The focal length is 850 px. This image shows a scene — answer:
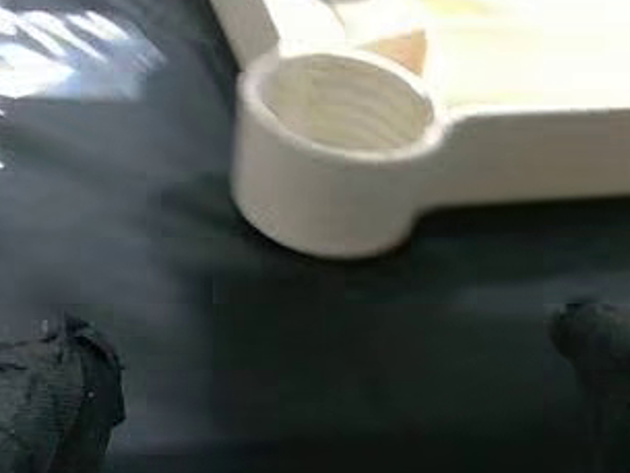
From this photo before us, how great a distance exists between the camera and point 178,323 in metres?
0.197

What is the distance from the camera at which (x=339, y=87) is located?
0.787ft

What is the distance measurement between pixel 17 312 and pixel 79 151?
2.51 inches

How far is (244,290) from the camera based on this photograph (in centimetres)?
21.0

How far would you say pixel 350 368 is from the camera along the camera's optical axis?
19.7 centimetres

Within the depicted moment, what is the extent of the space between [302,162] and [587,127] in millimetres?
92

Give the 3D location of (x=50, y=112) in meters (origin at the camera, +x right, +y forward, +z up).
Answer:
(-0.078, 0.250, 0.036)

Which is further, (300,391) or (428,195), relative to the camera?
(428,195)

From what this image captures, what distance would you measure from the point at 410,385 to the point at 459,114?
0.251 feet

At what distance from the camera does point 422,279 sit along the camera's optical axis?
0.738ft

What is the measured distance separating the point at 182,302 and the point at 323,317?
0.113 feet

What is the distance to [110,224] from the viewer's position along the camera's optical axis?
218mm

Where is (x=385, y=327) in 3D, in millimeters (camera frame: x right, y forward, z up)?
(17, 210, -23)

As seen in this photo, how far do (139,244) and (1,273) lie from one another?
0.035m

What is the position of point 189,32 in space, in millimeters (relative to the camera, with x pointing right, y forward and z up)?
(-45, 300, 72)

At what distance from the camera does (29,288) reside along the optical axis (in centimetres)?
19.5

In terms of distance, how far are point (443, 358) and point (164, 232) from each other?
0.078 m

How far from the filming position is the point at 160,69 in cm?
27.9

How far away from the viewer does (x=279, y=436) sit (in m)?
0.181
